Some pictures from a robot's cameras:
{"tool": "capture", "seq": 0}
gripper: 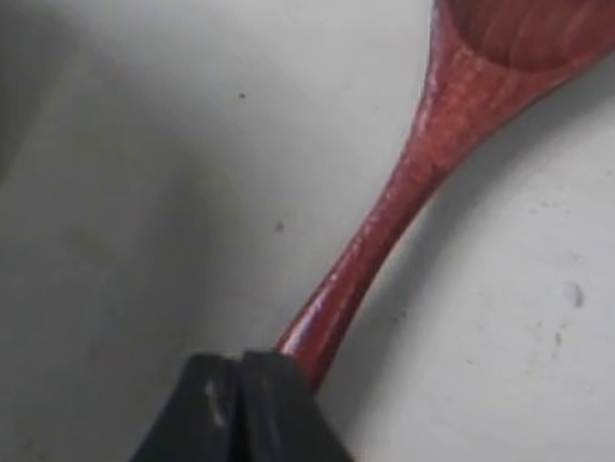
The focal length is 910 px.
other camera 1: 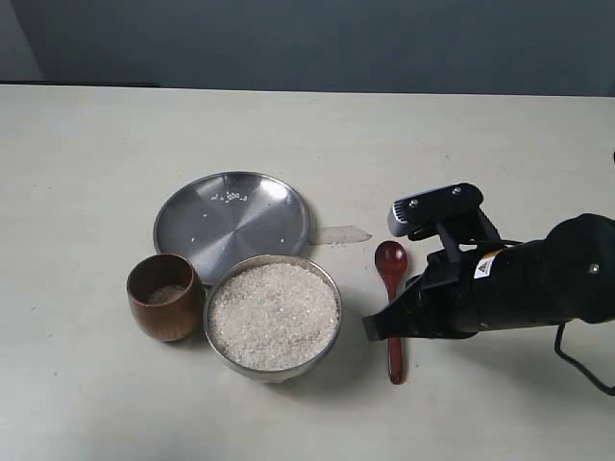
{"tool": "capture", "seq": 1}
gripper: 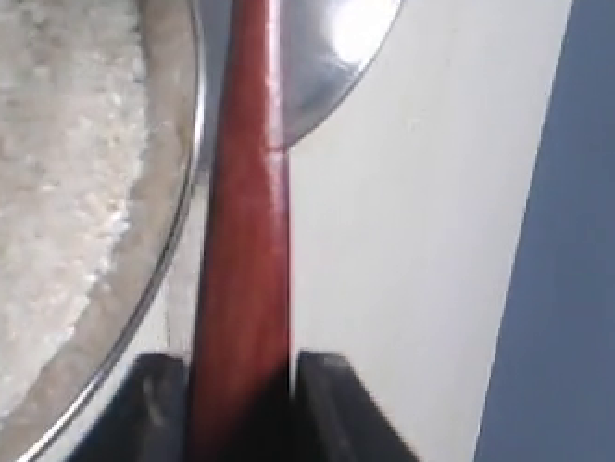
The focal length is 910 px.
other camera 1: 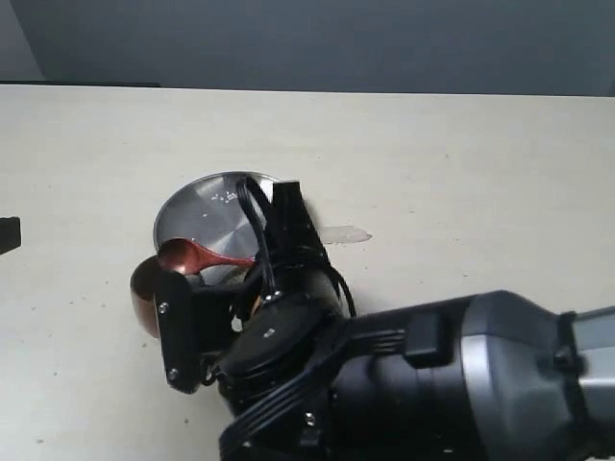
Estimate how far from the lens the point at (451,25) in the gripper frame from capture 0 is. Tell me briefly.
Around 0.181 meters.
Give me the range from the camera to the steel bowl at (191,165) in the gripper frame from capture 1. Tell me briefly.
Roughly 0.199 meters from the viewpoint.
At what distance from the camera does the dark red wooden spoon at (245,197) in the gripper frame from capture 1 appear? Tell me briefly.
Around 0.114 meters.
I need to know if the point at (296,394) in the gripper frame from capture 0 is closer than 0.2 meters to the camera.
Yes
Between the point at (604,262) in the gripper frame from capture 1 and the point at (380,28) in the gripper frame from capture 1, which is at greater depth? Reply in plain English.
Farther: the point at (604,262) in the gripper frame from capture 1
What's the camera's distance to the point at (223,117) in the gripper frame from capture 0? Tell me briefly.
0.191 meters or so.
